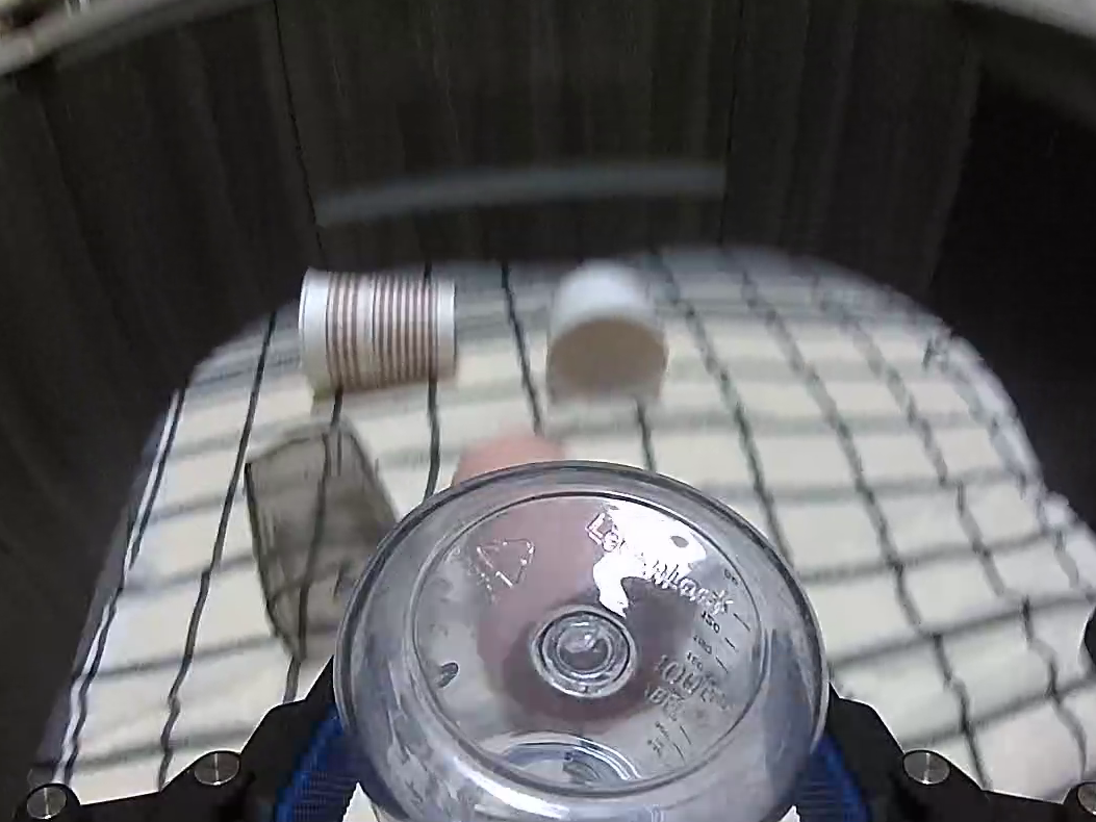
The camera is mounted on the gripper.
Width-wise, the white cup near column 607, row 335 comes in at 6.3 centimeters.
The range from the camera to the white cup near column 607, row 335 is 34.2 centimeters.
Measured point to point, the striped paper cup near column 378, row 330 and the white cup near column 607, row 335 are 13.6 centimeters apart.
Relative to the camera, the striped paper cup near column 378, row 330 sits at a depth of 36.2 centimeters.
